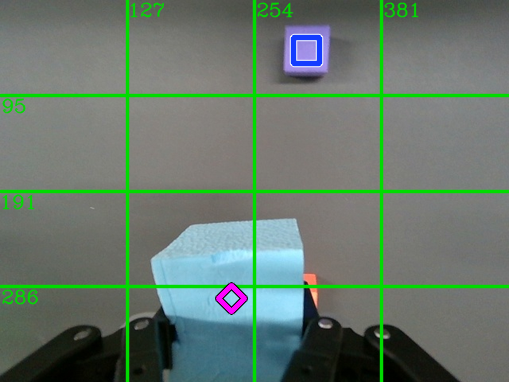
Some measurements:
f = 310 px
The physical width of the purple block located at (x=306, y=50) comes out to 6.5 cm.
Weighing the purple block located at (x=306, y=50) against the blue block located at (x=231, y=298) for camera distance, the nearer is the blue block.
